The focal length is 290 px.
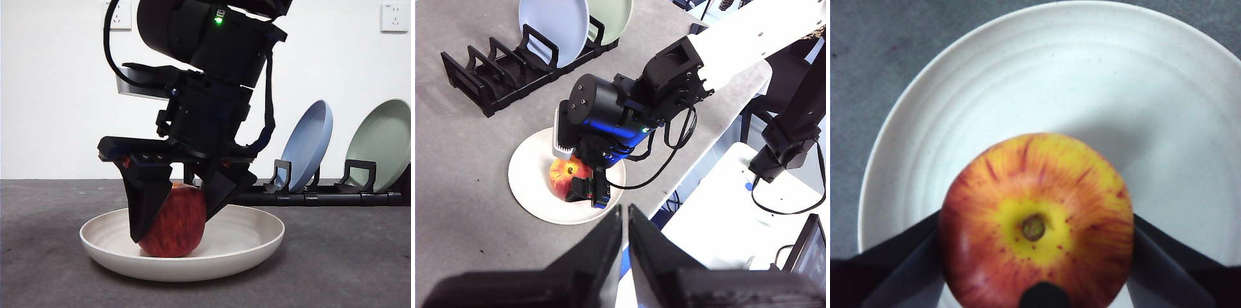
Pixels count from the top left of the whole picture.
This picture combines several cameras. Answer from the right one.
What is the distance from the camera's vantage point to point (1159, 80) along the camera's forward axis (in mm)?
150

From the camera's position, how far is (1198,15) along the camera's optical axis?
0.513 feet

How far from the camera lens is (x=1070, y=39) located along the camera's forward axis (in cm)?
14.7

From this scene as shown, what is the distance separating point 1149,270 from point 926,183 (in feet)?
0.364

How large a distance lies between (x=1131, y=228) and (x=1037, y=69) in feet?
0.316

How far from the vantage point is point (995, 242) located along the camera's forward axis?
0.275 ft

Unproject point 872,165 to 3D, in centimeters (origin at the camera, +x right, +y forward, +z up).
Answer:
(-8.6, 14.9, -0.7)

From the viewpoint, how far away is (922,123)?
0.497ft

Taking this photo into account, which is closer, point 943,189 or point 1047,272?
point 1047,272

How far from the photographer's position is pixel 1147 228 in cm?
10.6

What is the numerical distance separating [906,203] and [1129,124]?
4.80 inches

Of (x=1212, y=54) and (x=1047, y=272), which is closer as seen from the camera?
(x=1047, y=272)

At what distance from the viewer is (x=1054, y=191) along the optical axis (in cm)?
8.7

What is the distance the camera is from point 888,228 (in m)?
0.147

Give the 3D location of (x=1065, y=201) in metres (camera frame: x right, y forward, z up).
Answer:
(0.008, 0.086, -0.014)

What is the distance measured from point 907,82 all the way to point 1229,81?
16.2 centimetres
